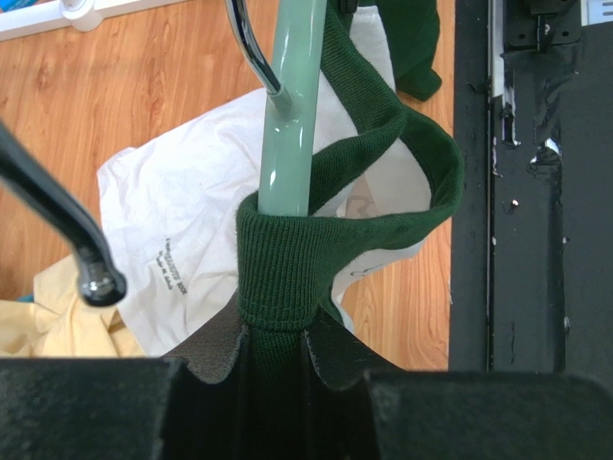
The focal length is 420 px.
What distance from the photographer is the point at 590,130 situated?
0.426m

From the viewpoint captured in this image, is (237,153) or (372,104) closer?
(372,104)

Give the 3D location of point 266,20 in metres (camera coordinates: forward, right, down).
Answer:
(0.521, -0.051, -0.264)

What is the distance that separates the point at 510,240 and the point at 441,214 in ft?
1.011

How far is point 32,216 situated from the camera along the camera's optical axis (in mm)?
530

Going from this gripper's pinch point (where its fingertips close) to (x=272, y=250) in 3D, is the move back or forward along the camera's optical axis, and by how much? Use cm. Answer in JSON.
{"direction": "back", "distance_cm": 5.4}

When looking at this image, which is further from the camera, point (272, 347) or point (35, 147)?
point (35, 147)

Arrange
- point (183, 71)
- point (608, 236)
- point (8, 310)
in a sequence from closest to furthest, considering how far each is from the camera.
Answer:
point (608, 236) → point (8, 310) → point (183, 71)

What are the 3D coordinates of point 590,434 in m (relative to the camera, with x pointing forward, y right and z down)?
(0.032, 0.021, 0.015)

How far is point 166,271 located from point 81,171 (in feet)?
0.691

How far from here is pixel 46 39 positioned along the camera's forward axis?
58.3 cm

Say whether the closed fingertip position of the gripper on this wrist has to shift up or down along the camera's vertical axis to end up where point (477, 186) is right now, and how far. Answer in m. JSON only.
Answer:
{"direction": "up", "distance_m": 0.065}

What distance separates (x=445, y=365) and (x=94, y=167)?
481 millimetres

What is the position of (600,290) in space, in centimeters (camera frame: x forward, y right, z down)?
(39.8, 27.1, 5.6)

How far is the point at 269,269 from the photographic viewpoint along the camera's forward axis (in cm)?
9.5

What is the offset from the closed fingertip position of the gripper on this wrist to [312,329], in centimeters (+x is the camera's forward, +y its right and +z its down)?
(-5.1, 1.2, 0.3)

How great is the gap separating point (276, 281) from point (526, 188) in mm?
407

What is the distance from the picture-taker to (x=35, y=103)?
0.565m

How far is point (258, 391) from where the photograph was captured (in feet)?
0.293

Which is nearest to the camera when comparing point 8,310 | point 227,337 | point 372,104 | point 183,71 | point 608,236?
point 227,337

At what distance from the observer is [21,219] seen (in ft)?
1.746

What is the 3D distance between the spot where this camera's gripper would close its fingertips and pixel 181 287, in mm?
330

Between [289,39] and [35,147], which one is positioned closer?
[289,39]

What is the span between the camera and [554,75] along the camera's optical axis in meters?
0.443

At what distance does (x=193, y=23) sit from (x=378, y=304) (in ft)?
1.409

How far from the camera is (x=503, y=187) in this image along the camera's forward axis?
1.424ft

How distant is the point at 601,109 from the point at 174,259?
1.509 ft
